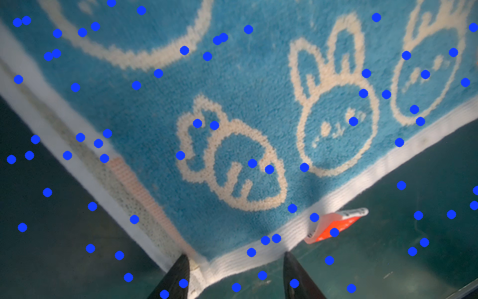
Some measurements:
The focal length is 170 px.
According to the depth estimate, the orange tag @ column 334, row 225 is 10 centimeters from the camera.
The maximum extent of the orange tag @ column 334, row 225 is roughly 4 centimeters.
